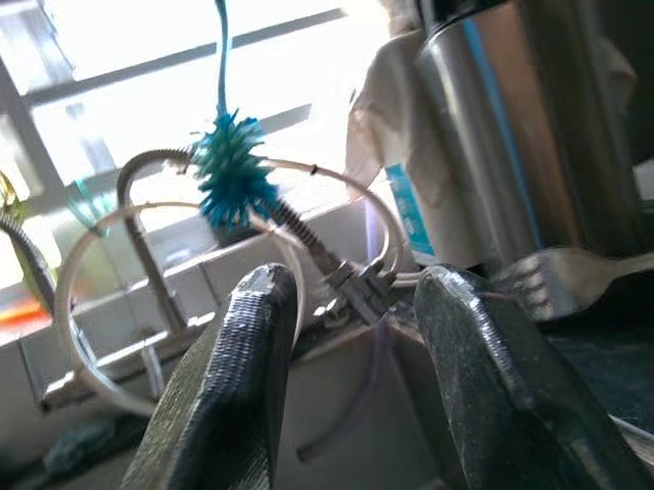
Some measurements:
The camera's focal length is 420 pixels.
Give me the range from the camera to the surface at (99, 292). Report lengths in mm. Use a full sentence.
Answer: As far as I can tell, the surface at (99, 292) is 458 mm from the camera.
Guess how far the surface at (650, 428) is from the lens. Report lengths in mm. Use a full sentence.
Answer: Measured from the camera, the surface at (650, 428) is 197 mm away.
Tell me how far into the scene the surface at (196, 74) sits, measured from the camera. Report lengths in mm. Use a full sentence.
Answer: The distance between the camera and the surface at (196, 74) comes out to 485 mm.
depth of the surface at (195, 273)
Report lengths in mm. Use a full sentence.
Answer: From where the picture was taken, the surface at (195, 273) is about 451 mm away.
